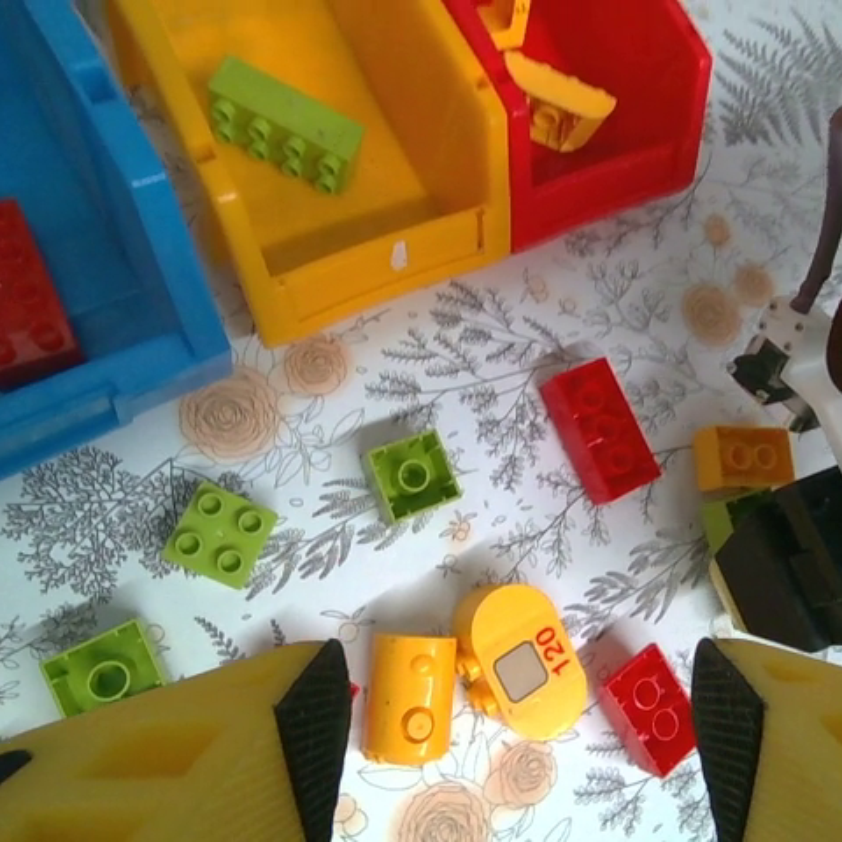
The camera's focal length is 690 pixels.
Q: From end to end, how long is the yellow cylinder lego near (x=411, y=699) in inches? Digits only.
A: 1.9
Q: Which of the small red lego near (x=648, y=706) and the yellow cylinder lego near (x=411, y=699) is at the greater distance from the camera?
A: small red lego
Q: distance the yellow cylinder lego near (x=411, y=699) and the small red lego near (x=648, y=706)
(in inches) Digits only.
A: 4.2
